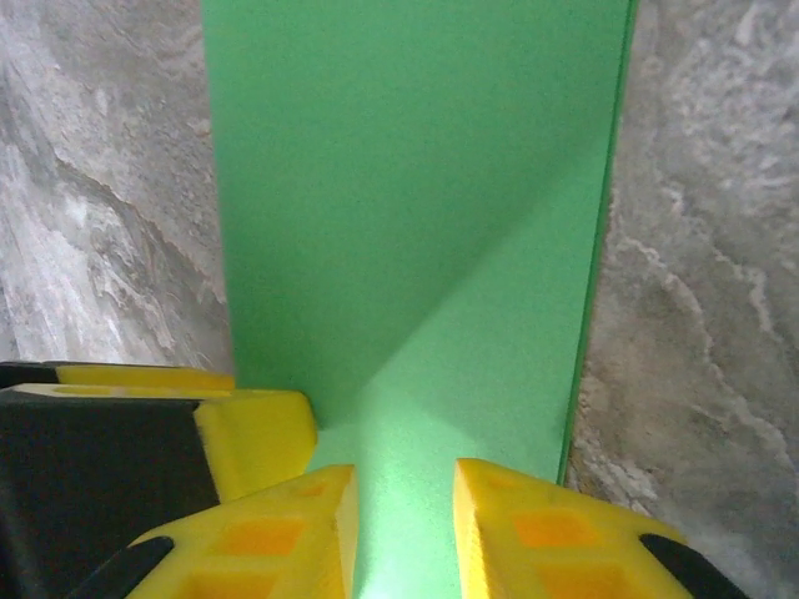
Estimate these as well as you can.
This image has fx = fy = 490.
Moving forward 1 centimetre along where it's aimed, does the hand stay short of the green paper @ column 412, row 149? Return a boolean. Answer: True
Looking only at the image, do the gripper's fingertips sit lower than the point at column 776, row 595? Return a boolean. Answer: False
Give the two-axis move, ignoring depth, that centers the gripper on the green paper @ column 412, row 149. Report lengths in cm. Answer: right: 0.1 / up: 5.8
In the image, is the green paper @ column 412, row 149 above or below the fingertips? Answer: Above
